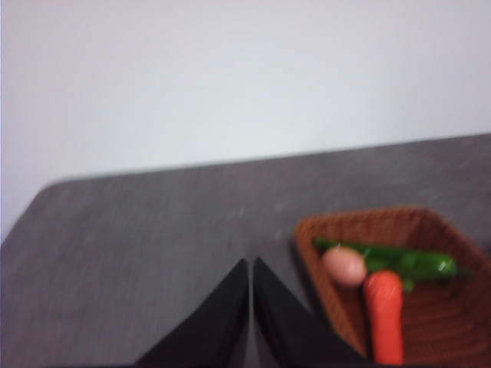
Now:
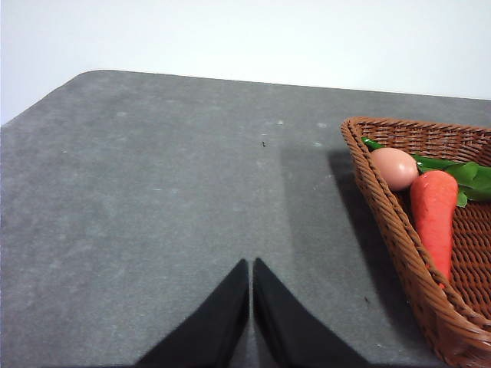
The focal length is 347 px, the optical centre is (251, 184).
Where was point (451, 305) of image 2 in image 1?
out of view
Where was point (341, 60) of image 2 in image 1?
[285, 133]
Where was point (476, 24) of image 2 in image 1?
[396, 83]
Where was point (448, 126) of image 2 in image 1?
[385, 213]
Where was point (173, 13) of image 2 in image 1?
[122, 120]
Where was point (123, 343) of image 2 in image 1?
out of view
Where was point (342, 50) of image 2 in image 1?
[284, 125]
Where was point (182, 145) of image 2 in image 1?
[155, 266]
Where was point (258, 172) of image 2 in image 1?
hidden
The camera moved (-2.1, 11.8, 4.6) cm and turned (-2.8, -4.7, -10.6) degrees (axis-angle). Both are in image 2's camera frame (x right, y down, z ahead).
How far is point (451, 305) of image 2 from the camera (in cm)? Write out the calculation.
Match in image 1: out of view, so can't triangulate
Estimated depth ≈ 18.6 cm
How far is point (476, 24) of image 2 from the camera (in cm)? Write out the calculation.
Match in image 1: (396, 83)
Lens distortion: small
With the camera's turn undone = (396, 83) rotated by (2.8, 4.7, 10.6) degrees = (452, 93)
Parallax in y = 93 − 24 = 69 px
Pixels from centre = 93 − 184 = -91 px
Depth = (focal length × move down − pixels from centre × move ahead) ÷ parallax = (347 × 11.8 − (-91) × 4.6) ÷ 69 = (4094.6 − (-418.6)) ÷ 69 = 4513.2 ÷ 69 = 65.4 cm
